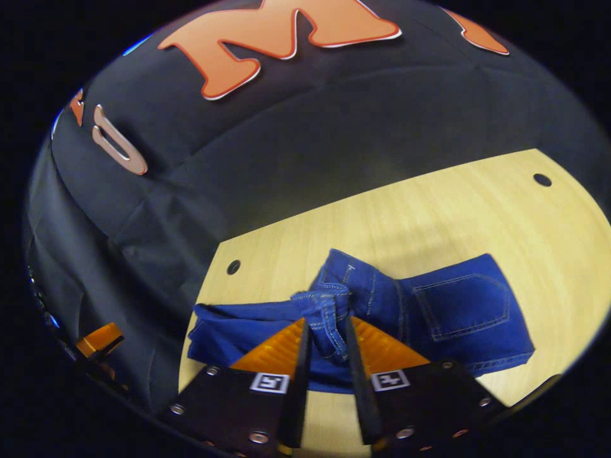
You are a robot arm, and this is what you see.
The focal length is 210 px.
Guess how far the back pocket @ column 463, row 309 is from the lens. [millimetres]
187 mm
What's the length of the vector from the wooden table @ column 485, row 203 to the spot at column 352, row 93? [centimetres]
35.9 cm
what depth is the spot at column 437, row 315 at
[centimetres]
20.2 cm
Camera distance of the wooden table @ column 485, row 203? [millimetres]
298 mm
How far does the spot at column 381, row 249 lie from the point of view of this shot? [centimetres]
36.5 cm
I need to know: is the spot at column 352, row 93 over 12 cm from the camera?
Yes
